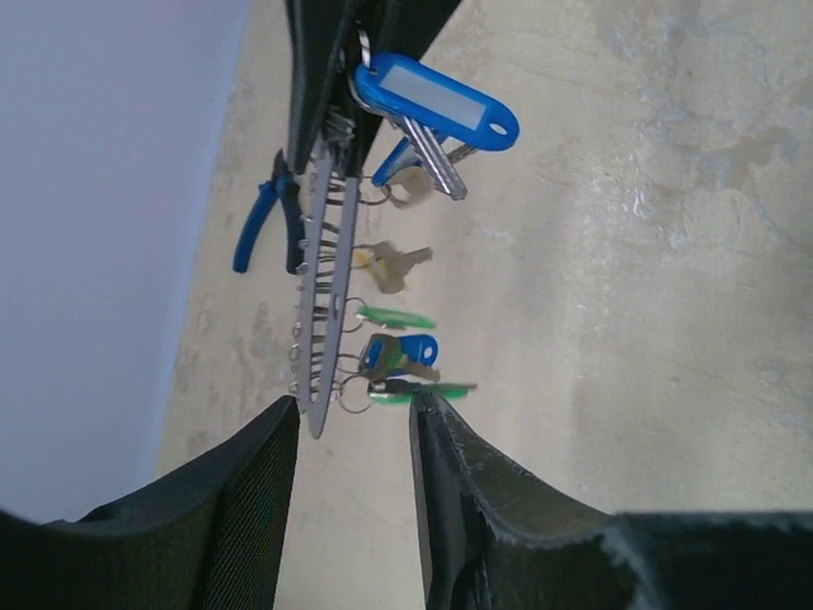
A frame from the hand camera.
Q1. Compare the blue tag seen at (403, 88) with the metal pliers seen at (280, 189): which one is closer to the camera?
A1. the blue tag

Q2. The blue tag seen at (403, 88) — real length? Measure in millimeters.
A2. approx. 49 mm

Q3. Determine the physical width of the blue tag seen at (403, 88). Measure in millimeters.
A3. approx. 16 mm

